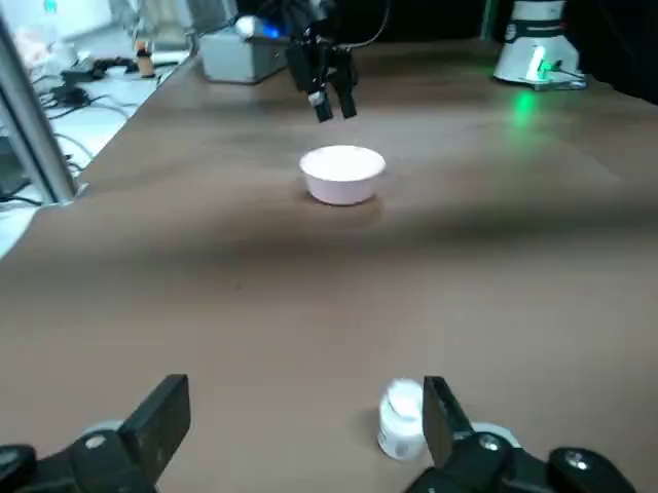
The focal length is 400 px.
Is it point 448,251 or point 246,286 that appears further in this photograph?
point 448,251

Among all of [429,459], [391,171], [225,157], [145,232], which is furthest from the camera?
[225,157]

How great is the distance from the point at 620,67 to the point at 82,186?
1199 mm

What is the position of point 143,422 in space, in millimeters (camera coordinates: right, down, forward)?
(-52, 47, 109)

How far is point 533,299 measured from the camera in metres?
0.407

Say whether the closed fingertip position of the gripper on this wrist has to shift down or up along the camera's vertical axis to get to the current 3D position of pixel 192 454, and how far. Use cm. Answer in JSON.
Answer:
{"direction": "down", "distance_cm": 9.7}

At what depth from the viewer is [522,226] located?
51.2cm

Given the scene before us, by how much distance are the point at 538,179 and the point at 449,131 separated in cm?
22.7

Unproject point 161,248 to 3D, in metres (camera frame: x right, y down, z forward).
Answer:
(-0.210, -0.005, 0.495)

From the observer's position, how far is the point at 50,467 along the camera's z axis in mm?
96

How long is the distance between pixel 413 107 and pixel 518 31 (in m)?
0.367

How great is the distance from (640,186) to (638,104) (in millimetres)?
449

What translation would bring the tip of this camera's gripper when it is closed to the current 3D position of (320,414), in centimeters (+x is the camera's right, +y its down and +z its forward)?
(0.0, 7.7, 15.6)

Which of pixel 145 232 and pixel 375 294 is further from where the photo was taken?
pixel 145 232

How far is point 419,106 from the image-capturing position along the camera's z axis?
36.23 inches

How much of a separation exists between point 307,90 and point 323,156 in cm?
11.5

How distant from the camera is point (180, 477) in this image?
0.275 m

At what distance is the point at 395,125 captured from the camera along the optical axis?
0.819 meters

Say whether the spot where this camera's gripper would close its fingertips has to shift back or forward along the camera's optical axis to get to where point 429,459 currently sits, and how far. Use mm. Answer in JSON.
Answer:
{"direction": "forward", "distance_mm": 126}

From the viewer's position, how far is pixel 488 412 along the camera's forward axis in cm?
30.9

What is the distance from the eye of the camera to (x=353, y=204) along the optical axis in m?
0.568

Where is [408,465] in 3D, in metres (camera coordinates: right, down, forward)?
(0.055, 0.151, 0.279)

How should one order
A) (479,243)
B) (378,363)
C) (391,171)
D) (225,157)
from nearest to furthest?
(378,363)
(479,243)
(391,171)
(225,157)

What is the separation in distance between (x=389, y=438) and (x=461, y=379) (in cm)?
9.5

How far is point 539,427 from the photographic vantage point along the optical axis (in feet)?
0.975

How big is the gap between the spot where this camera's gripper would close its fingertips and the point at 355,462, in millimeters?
161
